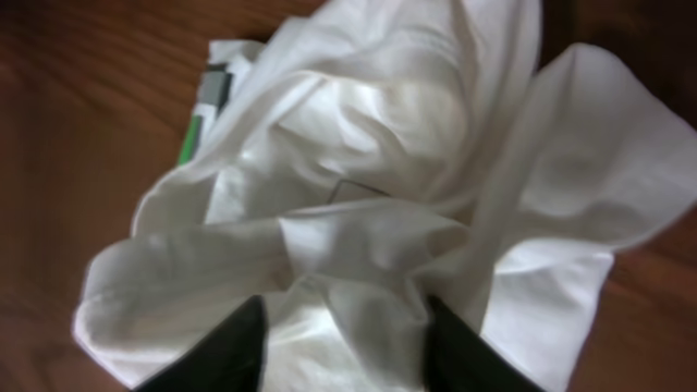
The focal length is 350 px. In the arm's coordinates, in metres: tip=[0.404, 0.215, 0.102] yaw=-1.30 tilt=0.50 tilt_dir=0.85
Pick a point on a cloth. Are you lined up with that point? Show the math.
Cloth: at (410, 172)
Going straight down, the gripper lands at: (403, 253)
Offset right in the picture ≈ 0.008 m
Offset up in the picture ≈ 0.044 m
Picture right, in the arm's axes = (cos(yaw), sin(yaw)) = (cos(-1.30), sin(-1.30)) = (0.267, -0.964)
Picture up, in the arm's axes = (-sin(yaw), cos(yaw)) = (0.964, 0.267)
Move = offset right * picture right + offset up * picture up = 0.008 * (0.267, -0.964) + 0.044 * (0.964, 0.267) = (0.045, 0.004) m
Goal = tip + move = (0.404, 0.215) + (0.045, 0.004) = (0.449, 0.219) m
Length of the move = sqrt(0.045^2 + 0.004^2) = 0.045 m
Lined up (within 0.02 m)? 0.045 >= 0.02, so no
